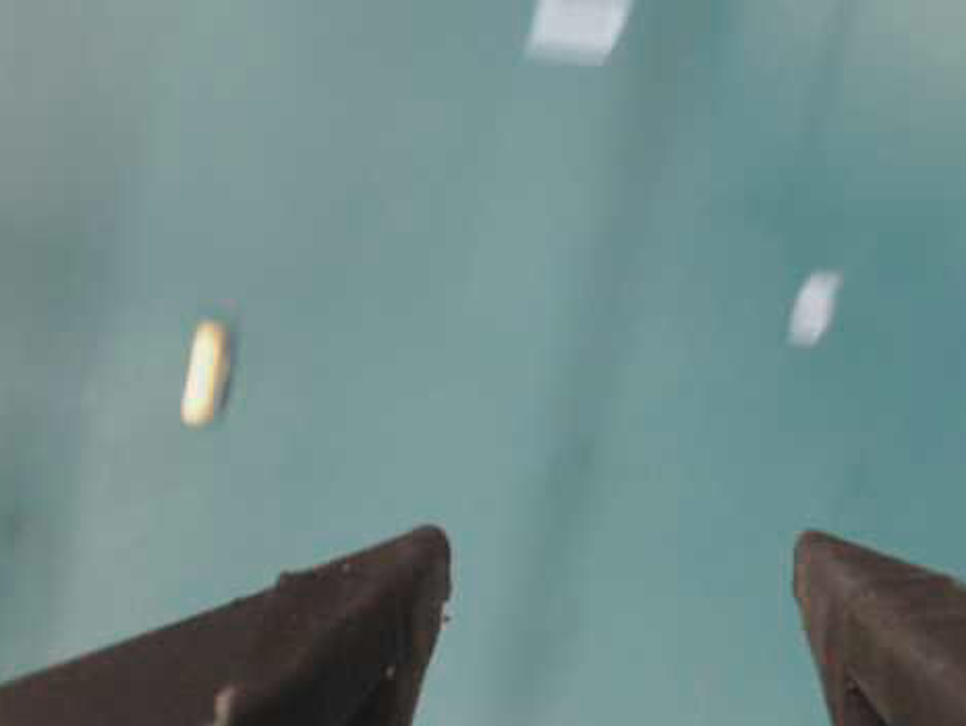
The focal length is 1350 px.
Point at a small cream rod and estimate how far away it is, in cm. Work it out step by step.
Pixel: (208, 370)
Opposite edges: (200, 427), (216, 318)
Apparent span = sqrt((216 - 200)^2 + (427 - 318)^2) = 110 px
True span ≈ 3.3 cm
Depth = focal length * true span / apparent span = 1350 * 3.3 / 110 = 40.5 cm
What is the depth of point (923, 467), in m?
0.452
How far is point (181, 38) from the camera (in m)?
0.394
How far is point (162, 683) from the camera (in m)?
0.101
